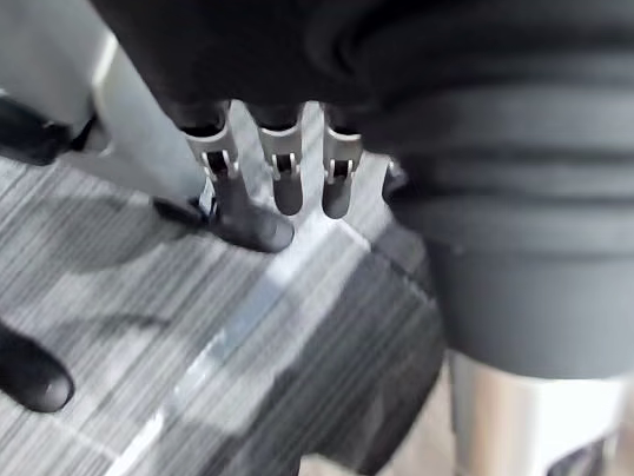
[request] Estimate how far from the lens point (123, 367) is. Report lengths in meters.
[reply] 0.489
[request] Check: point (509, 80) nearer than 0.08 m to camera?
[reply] yes
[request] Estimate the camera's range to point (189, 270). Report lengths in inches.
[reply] 20.3
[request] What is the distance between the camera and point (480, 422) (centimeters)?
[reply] 6.6
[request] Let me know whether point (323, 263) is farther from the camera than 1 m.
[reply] no
